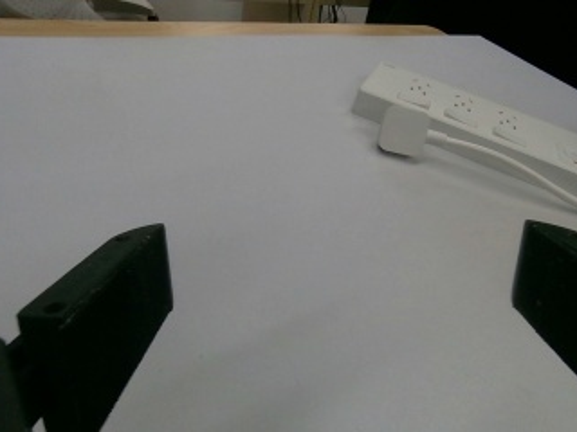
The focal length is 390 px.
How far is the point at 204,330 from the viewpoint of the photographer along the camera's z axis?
179 millimetres

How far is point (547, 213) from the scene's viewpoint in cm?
30.3

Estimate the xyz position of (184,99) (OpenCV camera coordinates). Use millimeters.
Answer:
(-84, -95, 322)

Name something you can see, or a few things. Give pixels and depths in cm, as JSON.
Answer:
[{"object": "strip", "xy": [476, 116], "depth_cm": 35.2}]

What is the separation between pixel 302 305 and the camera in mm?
199

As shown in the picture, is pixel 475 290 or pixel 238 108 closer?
pixel 475 290

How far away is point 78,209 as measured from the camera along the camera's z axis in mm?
217

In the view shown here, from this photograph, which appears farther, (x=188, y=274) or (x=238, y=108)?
(x=238, y=108)

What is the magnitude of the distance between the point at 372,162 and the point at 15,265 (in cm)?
23.8

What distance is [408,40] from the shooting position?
0.563 metres

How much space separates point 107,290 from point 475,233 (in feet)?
0.834

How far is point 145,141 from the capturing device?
27.3 centimetres

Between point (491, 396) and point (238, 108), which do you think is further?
point (238, 108)

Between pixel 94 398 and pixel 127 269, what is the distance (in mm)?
23

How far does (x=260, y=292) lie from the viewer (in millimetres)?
200

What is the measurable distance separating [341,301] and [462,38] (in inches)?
23.49

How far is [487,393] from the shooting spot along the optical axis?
7.12 inches

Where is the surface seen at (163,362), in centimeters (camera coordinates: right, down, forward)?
(-5.3, 6.2, 16.5)
